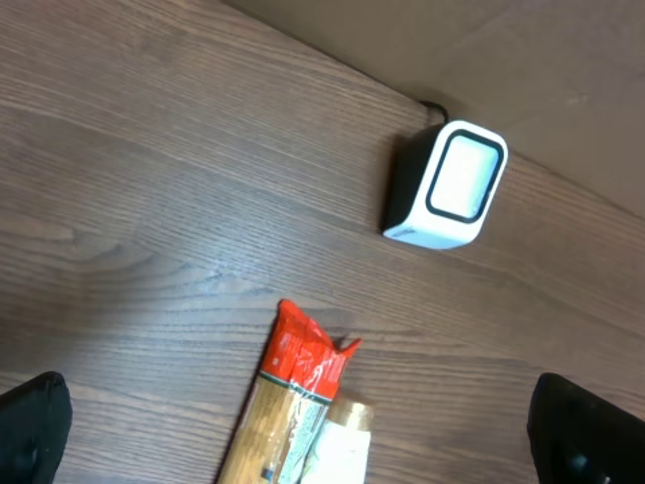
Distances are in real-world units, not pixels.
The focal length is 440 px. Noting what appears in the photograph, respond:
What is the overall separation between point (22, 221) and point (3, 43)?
14.8 centimetres

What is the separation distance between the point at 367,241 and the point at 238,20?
0.861 feet

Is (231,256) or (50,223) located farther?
(231,256)

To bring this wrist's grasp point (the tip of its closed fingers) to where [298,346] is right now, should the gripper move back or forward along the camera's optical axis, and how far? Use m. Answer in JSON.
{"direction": "forward", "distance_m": 0.312}

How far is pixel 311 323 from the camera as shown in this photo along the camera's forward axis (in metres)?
0.442

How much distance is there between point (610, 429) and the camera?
72 millimetres

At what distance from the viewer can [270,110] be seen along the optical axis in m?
0.441

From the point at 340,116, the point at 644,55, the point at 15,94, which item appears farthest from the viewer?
the point at 340,116

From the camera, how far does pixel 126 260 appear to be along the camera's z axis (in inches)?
14.74

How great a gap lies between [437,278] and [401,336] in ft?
0.270

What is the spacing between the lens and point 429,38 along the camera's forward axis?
0.418 metres

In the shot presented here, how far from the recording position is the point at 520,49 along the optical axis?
1.322 feet

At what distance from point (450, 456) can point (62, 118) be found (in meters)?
0.540

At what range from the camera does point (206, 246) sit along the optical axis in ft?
1.332

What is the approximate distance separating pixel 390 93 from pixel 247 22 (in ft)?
0.576

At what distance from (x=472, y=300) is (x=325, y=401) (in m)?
0.239

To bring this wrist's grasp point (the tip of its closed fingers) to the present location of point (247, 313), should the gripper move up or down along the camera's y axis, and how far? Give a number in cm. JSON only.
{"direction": "down", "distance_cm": 3.6}

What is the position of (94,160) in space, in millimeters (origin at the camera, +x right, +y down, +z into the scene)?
(-199, -71, 367)

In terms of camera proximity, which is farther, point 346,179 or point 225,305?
point 346,179

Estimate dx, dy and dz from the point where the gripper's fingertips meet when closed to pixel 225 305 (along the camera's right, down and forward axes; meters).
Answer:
(-0.086, 0.027, 0.316)

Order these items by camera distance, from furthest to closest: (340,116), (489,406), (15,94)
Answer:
(489,406), (340,116), (15,94)

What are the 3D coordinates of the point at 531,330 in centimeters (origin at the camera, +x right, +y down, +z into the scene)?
(27.0, 11.5, 58.4)

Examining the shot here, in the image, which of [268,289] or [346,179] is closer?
[268,289]

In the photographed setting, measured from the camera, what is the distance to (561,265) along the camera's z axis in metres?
0.613

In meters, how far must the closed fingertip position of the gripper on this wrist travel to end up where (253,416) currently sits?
0.330

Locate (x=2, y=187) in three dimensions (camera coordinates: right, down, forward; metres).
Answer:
(-0.261, -0.044, 0.335)

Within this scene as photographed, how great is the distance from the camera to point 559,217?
2.026 feet
